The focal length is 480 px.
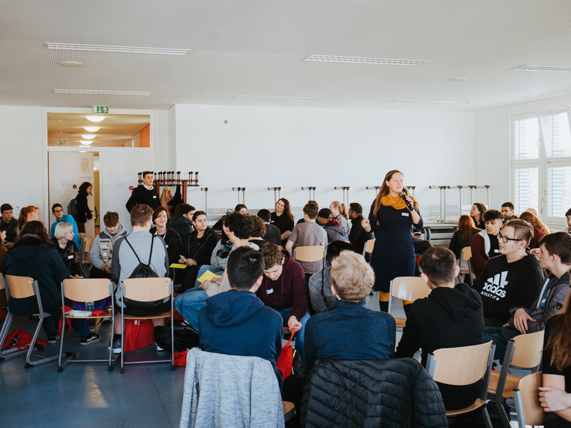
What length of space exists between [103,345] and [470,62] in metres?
5.41

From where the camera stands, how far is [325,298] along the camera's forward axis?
10.5ft

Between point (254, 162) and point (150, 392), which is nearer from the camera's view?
point (150, 392)

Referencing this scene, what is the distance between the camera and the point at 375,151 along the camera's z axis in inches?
403

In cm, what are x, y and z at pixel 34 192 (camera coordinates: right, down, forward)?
(-478, -41, 931)

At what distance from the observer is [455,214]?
10.7 metres

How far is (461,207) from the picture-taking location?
10655 millimetres

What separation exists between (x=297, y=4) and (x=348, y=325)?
10.0 feet

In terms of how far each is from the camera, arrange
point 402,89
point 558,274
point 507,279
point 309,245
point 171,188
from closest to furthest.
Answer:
1. point 558,274
2. point 507,279
3. point 309,245
4. point 402,89
5. point 171,188

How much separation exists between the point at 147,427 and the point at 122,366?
40.0 inches

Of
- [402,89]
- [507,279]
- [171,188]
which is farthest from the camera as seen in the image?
[171,188]

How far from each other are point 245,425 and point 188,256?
3400 mm

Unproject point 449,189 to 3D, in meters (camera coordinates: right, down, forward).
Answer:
(3.65, -0.54, 10.66)

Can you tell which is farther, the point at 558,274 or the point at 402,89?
the point at 402,89

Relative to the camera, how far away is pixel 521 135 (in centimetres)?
964

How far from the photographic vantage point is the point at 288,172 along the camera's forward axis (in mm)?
9821

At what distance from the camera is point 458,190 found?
10.7m

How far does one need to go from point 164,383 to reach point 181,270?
1674mm

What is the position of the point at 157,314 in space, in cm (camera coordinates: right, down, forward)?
(-107, 85, 407)

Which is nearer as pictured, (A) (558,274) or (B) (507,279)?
(A) (558,274)

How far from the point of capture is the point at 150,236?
4.20 metres

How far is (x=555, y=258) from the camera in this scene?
2.81m

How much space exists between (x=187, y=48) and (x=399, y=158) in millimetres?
6133
